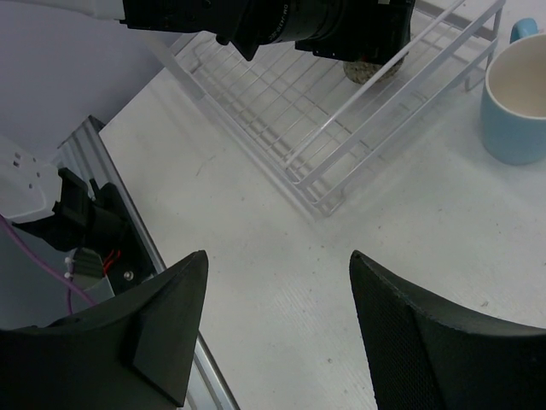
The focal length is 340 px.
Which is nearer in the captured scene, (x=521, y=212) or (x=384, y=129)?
(x=521, y=212)

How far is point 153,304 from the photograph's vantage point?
0.088m

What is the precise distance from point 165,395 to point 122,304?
0.029 metres

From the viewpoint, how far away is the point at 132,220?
20.72 inches

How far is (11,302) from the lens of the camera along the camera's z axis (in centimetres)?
58.2

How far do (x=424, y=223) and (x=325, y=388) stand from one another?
201mm

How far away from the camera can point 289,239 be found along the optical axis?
0.417m

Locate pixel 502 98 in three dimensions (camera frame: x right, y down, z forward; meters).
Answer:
(0.202, -0.102, 0.302)

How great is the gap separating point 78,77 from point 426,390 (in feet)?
2.367

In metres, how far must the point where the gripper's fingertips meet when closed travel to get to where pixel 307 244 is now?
0.259

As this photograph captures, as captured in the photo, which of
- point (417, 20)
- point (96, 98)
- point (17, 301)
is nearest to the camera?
point (417, 20)

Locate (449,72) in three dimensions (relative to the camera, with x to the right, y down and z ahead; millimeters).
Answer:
(208, -169, 408)

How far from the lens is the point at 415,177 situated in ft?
1.248

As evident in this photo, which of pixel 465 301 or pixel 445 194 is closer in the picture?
pixel 465 301

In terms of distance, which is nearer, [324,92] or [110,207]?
[324,92]

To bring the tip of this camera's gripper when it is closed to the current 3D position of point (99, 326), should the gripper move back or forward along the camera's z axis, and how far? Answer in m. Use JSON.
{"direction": "back", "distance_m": 0.084}

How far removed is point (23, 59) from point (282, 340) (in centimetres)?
59.8

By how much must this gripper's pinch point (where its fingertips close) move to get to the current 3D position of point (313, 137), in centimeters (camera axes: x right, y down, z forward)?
(3.0, -8.0, 13.8)

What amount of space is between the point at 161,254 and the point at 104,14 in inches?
13.62

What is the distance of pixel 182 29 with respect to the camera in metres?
0.219

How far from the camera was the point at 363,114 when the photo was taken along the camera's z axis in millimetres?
435

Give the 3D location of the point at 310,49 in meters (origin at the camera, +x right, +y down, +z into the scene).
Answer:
(0.030, -0.156, 0.325)

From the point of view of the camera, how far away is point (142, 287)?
10.2 centimetres

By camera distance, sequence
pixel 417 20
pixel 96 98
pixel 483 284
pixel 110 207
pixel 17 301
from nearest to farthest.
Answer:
pixel 483 284 < pixel 417 20 < pixel 110 207 < pixel 17 301 < pixel 96 98

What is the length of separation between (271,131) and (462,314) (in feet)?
1.418

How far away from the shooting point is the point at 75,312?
51.1 centimetres

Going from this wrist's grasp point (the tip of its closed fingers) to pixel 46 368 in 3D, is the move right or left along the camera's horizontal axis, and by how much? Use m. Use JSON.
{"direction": "left", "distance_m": 0.034}
